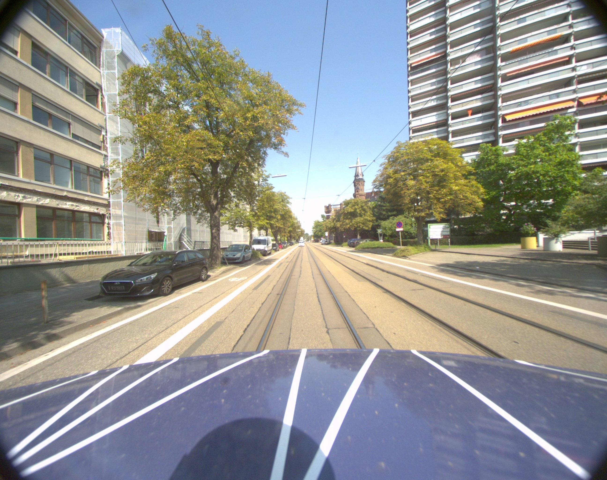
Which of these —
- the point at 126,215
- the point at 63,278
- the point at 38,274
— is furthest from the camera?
the point at 126,215

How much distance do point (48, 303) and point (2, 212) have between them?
1778cm

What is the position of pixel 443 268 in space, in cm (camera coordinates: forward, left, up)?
(1142, -744, -141)

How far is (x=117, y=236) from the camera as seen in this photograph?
21.5m

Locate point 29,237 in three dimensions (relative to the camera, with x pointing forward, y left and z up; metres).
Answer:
(14.48, 18.71, 0.34)

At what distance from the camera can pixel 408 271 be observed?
1032 cm

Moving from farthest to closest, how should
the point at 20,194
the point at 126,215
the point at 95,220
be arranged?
the point at 126,215, the point at 95,220, the point at 20,194

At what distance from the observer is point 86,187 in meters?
20.3

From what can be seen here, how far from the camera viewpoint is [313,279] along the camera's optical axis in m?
9.25

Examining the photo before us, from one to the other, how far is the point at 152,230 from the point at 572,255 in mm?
34927

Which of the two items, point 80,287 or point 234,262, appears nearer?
point 80,287

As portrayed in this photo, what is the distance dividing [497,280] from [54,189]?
27714 mm

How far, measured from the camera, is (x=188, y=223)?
31461 mm

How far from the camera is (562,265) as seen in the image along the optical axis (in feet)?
33.5

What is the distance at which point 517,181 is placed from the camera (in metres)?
20.7

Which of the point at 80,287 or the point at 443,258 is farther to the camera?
the point at 443,258

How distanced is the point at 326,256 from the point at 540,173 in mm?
20877

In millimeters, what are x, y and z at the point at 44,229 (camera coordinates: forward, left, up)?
(20149, 24587, 1262)

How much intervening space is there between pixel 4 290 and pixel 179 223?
73.1 ft

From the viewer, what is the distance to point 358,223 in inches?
1698

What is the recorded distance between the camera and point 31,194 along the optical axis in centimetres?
1471

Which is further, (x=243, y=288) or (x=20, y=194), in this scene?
(x=20, y=194)

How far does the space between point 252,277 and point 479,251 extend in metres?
18.7
